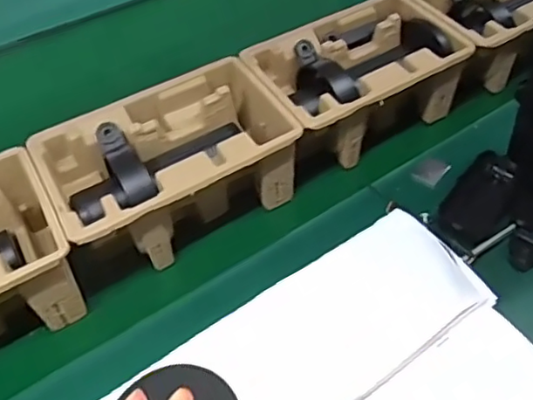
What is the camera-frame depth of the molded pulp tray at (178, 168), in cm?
59.5
